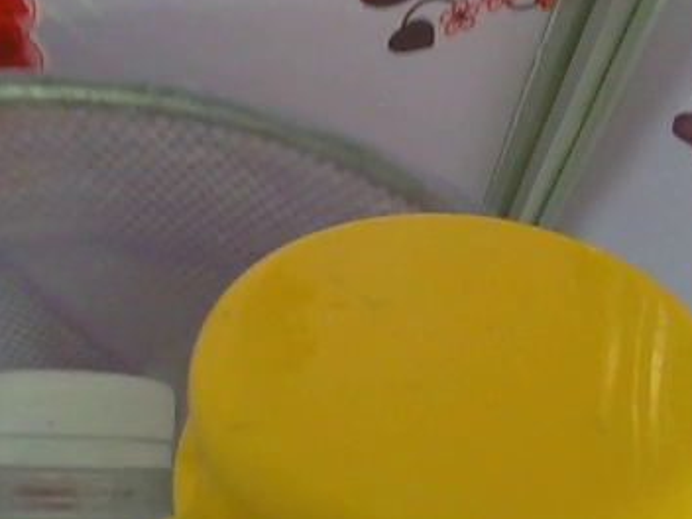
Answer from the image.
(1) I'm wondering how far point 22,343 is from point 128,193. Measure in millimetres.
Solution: Just about 66 mm.
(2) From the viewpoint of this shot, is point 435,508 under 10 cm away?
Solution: yes
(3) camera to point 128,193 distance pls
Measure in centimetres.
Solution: Somewhere near 19.5 cm.
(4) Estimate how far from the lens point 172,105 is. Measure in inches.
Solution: It's roughly 6.9 in from the lens.
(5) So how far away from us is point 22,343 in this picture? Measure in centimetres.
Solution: I'd estimate 22.9 cm.
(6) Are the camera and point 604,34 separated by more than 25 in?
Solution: no
